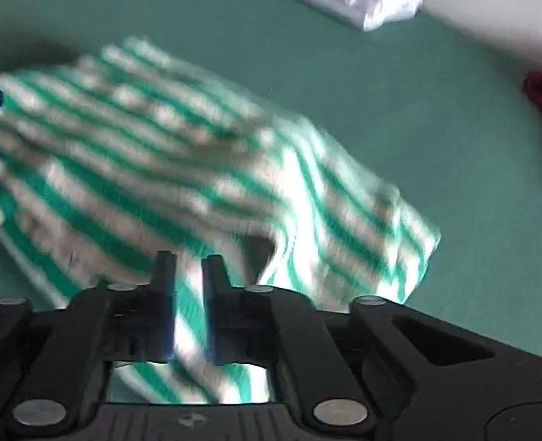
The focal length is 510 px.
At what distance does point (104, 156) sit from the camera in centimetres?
23.1

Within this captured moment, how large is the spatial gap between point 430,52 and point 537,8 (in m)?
0.214

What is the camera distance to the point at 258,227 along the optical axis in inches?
7.68

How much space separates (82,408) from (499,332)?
29.6cm

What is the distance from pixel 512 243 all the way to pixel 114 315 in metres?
0.346

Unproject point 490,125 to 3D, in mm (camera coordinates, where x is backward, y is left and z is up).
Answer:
(-487, -230, 90)

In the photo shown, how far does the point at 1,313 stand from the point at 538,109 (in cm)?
62.3

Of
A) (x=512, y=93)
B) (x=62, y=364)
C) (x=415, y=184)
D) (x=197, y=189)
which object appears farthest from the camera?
(x=512, y=93)

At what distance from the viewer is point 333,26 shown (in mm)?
565

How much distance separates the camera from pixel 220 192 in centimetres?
20.8

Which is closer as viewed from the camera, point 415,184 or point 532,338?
point 532,338

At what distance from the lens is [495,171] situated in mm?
428

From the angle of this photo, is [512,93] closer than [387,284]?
No

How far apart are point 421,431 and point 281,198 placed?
0.161 metres

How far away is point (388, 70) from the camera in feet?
1.701

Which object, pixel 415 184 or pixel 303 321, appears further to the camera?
pixel 415 184

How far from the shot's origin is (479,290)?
32.0 centimetres

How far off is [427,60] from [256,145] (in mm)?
414

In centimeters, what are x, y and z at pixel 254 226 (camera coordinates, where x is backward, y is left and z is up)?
(-19.5, 0.6, -0.2)

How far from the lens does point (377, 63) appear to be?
523mm

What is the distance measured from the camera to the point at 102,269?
198 mm

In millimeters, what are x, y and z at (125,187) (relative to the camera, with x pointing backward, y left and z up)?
(-215, 63, 14)

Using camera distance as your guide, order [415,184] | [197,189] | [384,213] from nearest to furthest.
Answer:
[197,189] < [384,213] < [415,184]
